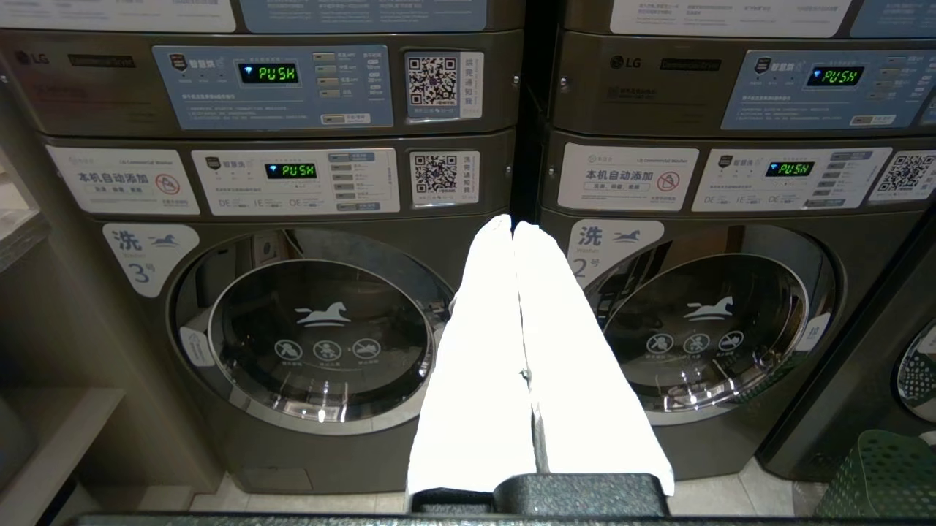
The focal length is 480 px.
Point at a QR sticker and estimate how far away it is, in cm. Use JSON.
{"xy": [433, 70], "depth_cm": 61.1}
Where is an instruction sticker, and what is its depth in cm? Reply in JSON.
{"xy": [616, 177], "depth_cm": 71.4}
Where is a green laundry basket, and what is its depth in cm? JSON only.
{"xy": [882, 486], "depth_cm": 102.5}
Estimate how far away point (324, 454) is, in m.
1.148
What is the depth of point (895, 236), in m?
0.819
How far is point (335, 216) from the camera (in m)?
0.731
